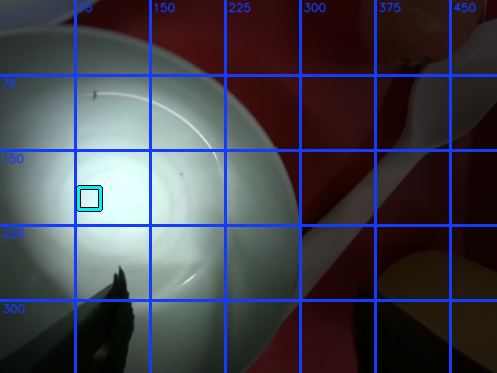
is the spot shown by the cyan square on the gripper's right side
No.
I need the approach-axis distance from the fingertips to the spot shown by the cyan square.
4.9 cm.
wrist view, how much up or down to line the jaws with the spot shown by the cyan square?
About 0.5 cm up.
